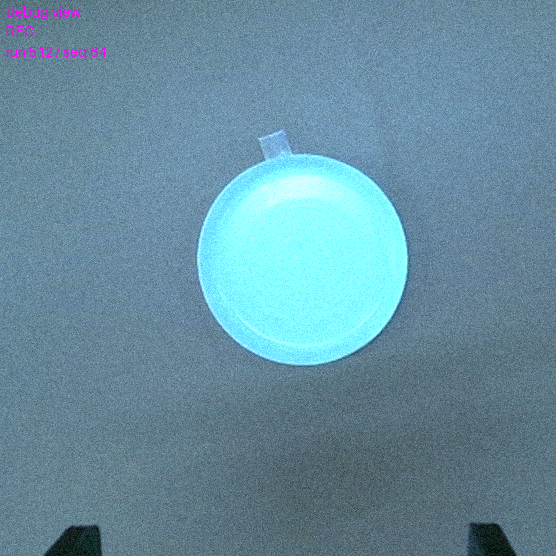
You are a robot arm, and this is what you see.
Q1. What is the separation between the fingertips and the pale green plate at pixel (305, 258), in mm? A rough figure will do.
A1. About 407 mm.

